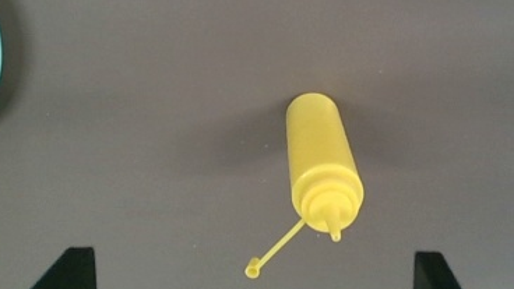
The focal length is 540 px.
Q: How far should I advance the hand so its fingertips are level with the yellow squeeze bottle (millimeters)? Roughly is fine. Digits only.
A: 180
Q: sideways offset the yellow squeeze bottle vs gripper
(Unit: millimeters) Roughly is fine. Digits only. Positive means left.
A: -33
